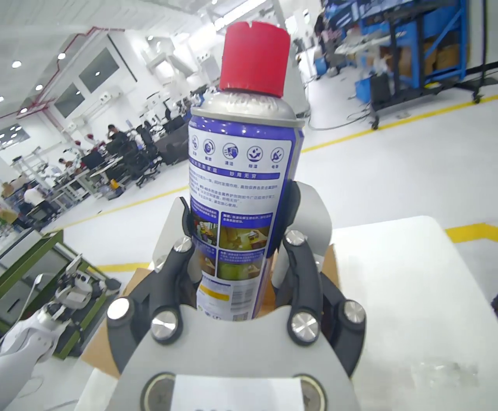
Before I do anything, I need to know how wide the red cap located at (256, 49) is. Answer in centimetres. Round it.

3 cm

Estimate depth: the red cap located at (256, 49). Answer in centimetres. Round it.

8 cm

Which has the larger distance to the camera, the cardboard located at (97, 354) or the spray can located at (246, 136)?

the cardboard

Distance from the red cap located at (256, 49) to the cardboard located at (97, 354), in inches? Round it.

23 in

